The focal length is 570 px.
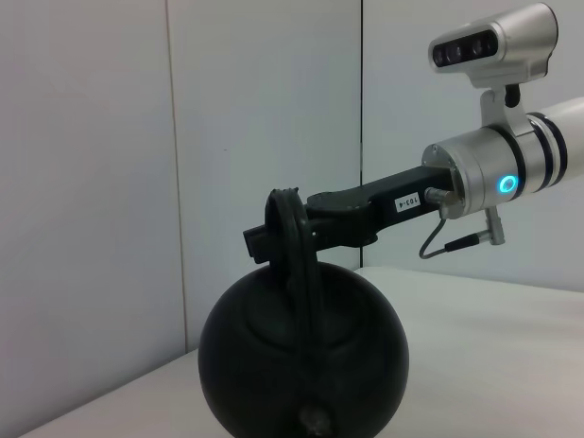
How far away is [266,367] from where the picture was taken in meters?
0.313

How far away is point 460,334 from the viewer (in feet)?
2.081

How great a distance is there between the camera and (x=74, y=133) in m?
0.482

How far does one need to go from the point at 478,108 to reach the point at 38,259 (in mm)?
590

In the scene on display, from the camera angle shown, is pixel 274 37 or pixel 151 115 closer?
pixel 151 115

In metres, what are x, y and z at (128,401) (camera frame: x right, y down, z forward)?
(-0.143, 0.160, 0.506)

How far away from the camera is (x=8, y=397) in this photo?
17.98 inches

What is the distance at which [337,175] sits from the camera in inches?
33.43

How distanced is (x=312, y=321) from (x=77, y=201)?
27.4cm

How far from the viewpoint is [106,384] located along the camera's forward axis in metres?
0.533

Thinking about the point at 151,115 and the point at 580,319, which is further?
the point at 580,319

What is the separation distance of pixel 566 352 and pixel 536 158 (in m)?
0.276

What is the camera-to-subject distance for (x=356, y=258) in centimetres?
92.6

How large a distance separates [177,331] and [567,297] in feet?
1.620

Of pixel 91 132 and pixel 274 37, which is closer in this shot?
pixel 91 132

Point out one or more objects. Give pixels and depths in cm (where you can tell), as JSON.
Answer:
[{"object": "handle", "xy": [293, 260]}, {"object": "teapot", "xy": [300, 374], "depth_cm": 30.8}]

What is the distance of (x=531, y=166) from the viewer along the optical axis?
0.392 m

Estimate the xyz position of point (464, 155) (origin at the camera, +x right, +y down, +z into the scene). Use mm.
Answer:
(116, -43, 391)
